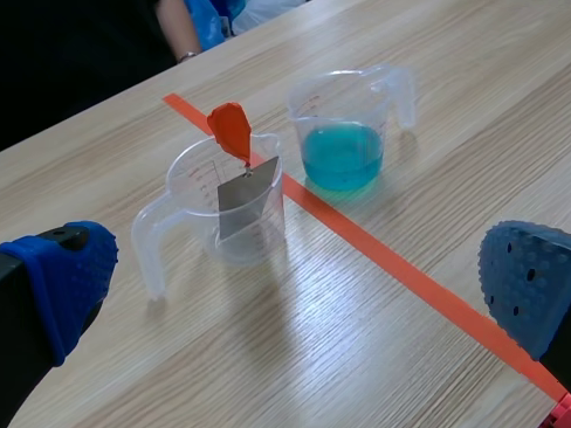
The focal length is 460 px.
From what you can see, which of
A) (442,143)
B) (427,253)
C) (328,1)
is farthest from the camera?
(328,1)

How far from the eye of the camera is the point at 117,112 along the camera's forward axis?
1.978ft

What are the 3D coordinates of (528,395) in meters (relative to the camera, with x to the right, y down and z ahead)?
(0.159, 0.120, 0.306)

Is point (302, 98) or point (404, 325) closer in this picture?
point (404, 325)

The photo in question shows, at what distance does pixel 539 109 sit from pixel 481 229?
19.7 cm

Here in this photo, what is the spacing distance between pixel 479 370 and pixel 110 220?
0.359m

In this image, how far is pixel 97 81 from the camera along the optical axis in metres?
0.741

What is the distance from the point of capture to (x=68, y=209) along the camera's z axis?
1.579 ft

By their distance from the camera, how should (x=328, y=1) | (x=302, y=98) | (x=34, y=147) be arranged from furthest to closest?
(x=328, y=1), (x=34, y=147), (x=302, y=98)

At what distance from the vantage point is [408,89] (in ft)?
1.474

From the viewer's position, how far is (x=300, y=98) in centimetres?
44.3

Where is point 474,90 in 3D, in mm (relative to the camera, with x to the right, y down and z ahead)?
(219, -144, 548)

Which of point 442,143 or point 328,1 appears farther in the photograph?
point 328,1

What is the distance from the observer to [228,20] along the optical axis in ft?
7.329

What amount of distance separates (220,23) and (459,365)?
200.9cm

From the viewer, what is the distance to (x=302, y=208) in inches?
17.49

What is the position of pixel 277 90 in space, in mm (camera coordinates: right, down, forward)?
(-11, -159, 596)

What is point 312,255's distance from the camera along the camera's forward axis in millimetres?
404

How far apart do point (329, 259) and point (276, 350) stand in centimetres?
9.5

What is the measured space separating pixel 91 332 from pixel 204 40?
5.883 feet

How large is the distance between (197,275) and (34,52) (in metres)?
0.495

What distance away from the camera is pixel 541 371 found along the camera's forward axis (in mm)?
316

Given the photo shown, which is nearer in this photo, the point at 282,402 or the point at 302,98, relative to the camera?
the point at 282,402
